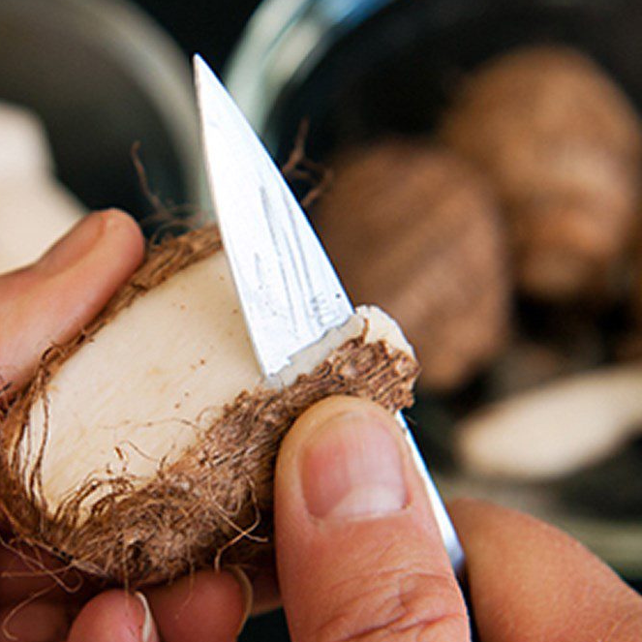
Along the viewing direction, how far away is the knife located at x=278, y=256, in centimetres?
20.9 cm.

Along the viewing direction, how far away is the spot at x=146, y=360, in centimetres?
22.3 cm.

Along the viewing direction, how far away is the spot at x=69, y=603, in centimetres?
25.8 cm.

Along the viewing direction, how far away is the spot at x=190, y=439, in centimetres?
21.7 cm.

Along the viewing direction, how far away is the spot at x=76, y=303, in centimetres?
23.5 cm.

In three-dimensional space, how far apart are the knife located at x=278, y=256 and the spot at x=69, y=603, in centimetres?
8.6 cm.

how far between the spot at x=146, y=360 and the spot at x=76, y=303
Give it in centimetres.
2.0 cm.

